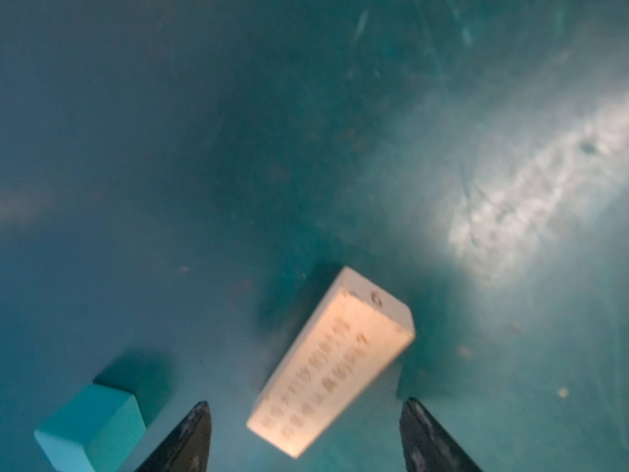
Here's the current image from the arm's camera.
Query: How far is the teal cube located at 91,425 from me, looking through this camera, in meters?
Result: approximately 0.115 meters
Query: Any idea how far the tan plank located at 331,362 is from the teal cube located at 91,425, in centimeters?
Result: approximately 12.8 centimeters
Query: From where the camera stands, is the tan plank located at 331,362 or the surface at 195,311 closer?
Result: the tan plank located at 331,362
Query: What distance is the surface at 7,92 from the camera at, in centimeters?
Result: approximately 9.3 centimeters
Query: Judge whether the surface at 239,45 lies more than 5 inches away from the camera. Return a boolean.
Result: false
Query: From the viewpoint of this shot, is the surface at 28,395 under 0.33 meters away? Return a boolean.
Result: true
